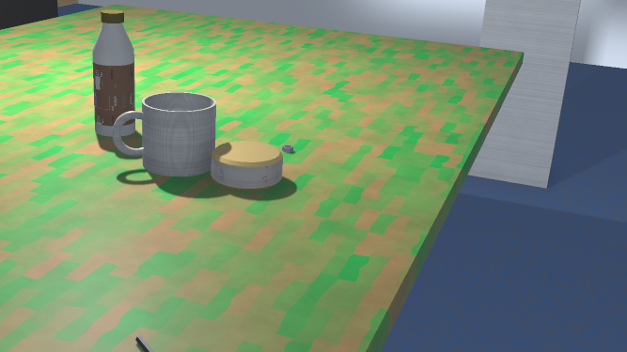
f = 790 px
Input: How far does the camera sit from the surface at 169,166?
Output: 36.8 inches
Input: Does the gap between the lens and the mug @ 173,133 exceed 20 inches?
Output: yes
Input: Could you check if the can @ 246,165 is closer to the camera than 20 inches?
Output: no
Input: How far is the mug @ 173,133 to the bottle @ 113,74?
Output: 6.8 inches
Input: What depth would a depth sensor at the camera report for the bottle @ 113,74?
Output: 40.7 inches
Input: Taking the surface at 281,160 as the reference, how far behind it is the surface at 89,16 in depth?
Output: 38.4 inches
